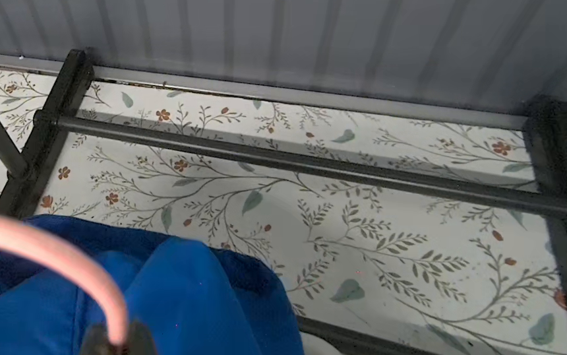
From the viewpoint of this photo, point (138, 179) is 51.7 centimetres away.
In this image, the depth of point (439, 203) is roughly 54.8 centimetres.
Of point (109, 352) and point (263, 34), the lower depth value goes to point (109, 352).
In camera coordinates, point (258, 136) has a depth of 56.4 centimetres.
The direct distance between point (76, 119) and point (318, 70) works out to 31.4 centimetres.
